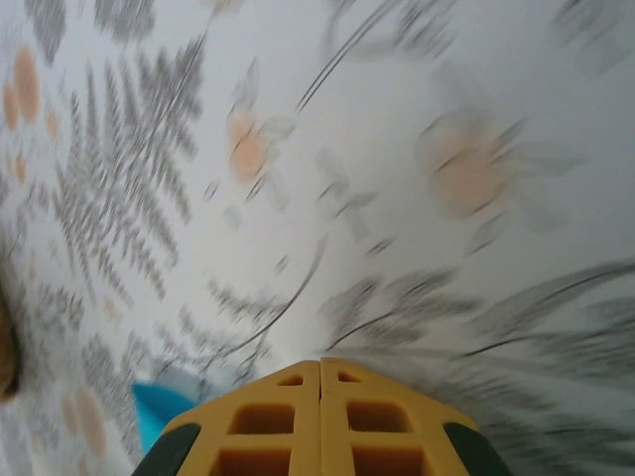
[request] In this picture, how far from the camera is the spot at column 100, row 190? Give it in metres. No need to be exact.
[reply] 0.17 metres.
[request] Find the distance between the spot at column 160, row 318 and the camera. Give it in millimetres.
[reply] 150 millimetres.
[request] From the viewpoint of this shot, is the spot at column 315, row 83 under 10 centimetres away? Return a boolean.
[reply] True
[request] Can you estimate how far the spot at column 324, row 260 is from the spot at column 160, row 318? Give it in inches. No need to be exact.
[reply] 4 inches.
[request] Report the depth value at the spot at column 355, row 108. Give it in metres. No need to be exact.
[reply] 0.08 metres.
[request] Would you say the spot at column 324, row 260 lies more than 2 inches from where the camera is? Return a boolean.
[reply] True
